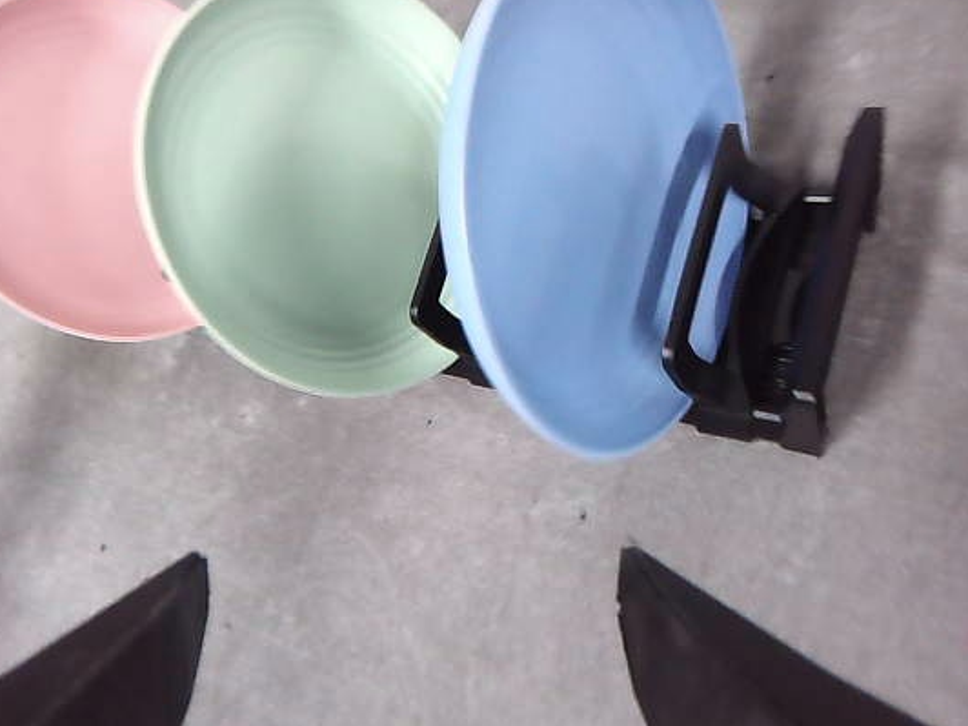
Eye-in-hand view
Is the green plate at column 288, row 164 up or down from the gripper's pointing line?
up
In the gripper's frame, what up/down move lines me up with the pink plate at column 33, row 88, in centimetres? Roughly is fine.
6 cm up
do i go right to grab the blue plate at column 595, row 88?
yes
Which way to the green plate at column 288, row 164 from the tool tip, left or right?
left
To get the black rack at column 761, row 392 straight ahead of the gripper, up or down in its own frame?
down
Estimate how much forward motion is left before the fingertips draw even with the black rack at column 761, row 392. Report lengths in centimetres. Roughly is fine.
22 cm
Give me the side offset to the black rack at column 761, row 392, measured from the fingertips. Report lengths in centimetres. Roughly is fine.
15 cm right
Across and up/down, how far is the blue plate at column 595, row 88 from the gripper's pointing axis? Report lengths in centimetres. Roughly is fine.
7 cm right; 6 cm up
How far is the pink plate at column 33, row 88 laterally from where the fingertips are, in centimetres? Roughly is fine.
21 cm left
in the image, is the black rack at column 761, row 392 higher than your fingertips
yes
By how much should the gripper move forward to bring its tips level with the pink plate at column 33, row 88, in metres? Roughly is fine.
0.39 m
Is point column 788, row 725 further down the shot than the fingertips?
yes
